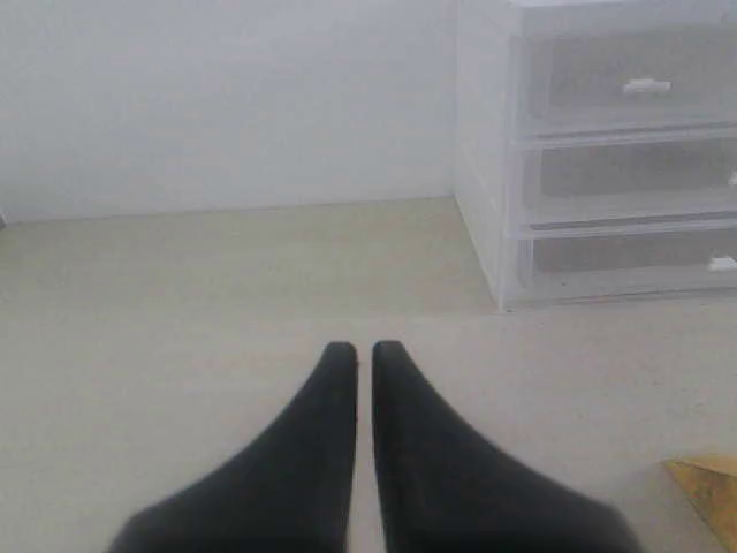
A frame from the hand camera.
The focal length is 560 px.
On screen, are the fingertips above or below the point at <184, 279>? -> The fingertips appear below the point at <184, 279> in the shot.
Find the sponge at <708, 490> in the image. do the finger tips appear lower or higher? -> In the image, the finger tips appear higher than the sponge at <708, 490>.
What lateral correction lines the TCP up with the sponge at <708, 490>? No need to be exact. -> In the left-right direction, the sponge at <708, 490> is displaced from the claw by 18 cm to the right.
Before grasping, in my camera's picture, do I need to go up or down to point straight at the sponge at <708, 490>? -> In the wrist camera image, pointing straight at the sponge at <708, 490> requires the gripper to move down.
